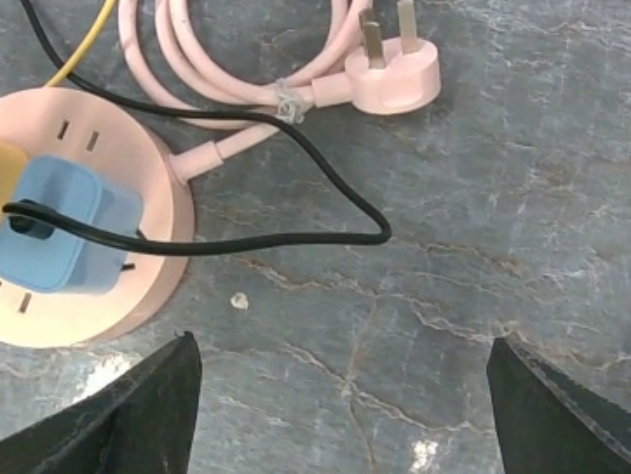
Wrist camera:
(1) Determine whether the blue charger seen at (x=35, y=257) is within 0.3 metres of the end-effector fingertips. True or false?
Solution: true
